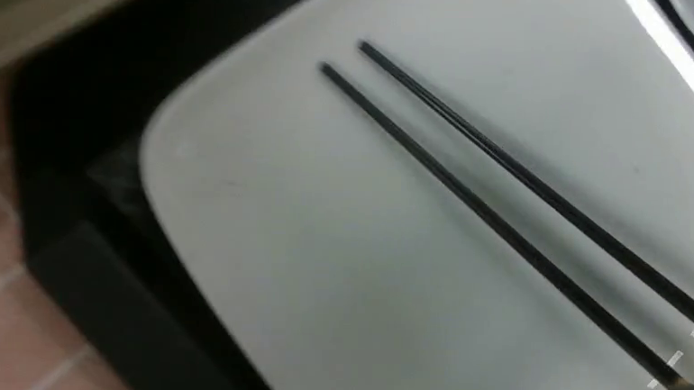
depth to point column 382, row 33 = 347 mm
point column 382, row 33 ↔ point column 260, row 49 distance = 53 mm
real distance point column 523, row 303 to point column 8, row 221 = 199 mm
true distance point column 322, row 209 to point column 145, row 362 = 90 mm
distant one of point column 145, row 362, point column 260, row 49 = point column 260, row 49
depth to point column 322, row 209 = 325 mm
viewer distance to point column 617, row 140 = 362 mm
